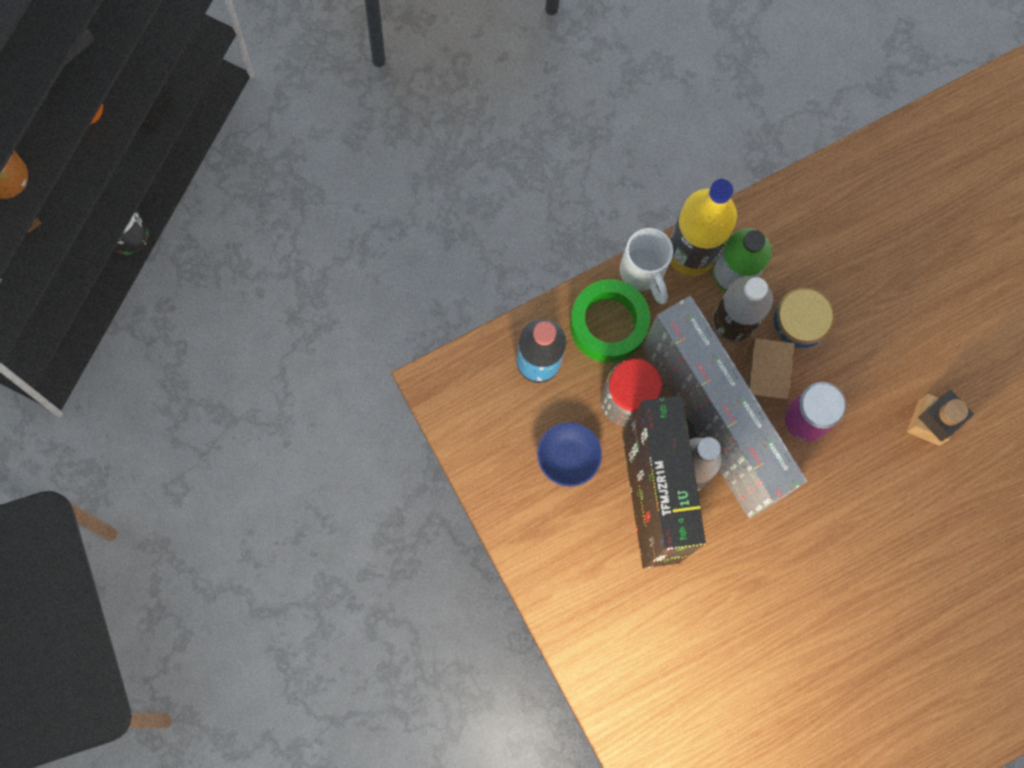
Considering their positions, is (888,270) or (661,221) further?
(661,221)

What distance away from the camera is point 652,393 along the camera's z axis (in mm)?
2412

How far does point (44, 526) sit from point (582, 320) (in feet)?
3.44

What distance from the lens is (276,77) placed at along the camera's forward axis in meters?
3.59

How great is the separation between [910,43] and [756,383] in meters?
1.46

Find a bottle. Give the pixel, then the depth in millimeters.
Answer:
(540, 350), 2384 millimeters

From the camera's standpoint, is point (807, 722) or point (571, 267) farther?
point (571, 267)

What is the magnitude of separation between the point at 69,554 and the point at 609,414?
102.1 centimetres

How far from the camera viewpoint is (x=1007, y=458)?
8.317ft

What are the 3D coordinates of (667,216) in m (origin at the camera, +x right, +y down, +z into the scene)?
(0.320, -0.344, 3.561)

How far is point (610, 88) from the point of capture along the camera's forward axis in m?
3.61

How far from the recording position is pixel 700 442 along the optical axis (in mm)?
2291

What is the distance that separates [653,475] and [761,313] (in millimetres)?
325

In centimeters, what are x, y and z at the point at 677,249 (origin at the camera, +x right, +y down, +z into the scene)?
(23.8, -19.4, 249.7)

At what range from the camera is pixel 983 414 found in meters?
2.55

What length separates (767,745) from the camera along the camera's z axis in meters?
2.44

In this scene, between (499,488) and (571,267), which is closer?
(499,488)

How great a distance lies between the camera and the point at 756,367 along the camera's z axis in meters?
2.48
